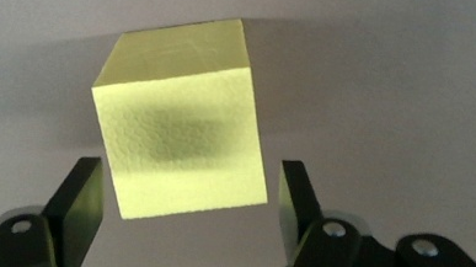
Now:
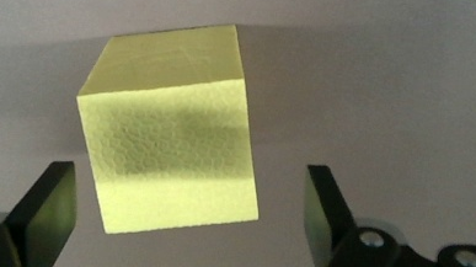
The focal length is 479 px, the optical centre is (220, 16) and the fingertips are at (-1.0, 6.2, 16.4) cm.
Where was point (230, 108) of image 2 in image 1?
[238, 96]
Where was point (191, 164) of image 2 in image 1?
[201, 150]
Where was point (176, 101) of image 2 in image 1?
[186, 90]
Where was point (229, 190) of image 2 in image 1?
[239, 175]
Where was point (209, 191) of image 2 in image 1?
[220, 176]
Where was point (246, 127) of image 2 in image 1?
[254, 115]
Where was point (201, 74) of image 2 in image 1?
[209, 64]
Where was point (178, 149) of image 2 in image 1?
[189, 136]
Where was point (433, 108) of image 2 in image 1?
[435, 95]
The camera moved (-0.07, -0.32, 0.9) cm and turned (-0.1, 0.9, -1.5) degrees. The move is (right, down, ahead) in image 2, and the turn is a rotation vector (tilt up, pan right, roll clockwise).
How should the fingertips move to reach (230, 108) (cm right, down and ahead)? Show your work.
Same point in image 1: (238, 96)
Lens distortion: small
With the camera's turn undone = (238, 96) rotated by (0.1, -0.9, 1.5) degrees = (228, 95)
Disparity in y = 95 − 108 = -13 px
Pixels from centre = 95 − 16 = 79 px
Depth = (focal length × move down − pixels from centre × move ahead) / disparity = (479 × (-0.32) − 79 × 0.9) / (-13) = (-153.28 − 71.1) / (-13) = -224.38 / (-13) = 17.3 cm
Right of the camera = (x − centre x) × depth / focal length = (230 − 220) × 17.3 / 479 = 0.4 cm
Down from the camera = (y − centre y) × depth / focal length = (108 − 16) × 17.3 / 479 = 3.3 cm
From the fingertips = (right, down, depth) − fingertips = (0.4, 3.3, 17.3) − (-1.0, 6.2, 16.4) = (1.4, -2.9, 0.9) cm
Between the fingers? no
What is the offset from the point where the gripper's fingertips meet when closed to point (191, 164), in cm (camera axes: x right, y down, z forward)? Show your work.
Same point in image 1: (201, 150)
Lens distortion: small
With the camera's turn undone = (201, 150) rotated by (0.1, -0.9, 1.5) degrees = (190, 149)
Disparity in y = 149 − 164 = -15 px
Pixels from centre = 149 − 16 = 133 px
Depth = (focal length × move down − pixels from centre × move ahead) / disparity = (479 × (-0.32) − 133 × 0.9) / (-15) = (-153.28 − 119.7) / (-15) = -272.98 / (-15) = 18.2 cm
Right of the camera = (x − centre x) × depth / focal length = (191 − 220) × 18.2 / 479 = -1.1 cm
Down from the camera = (y − centre y) × depth / focal length = (164 − 16) × 18.2 / 479 = 5.6 cm
From the fingertips = (right, down, depth) − fingertips = (-1.1, 5.6, 18.2) − (-1.0, 6.2, 16.4) = (-0.1, -0.6, 1.8) cm
Between the fingers? no
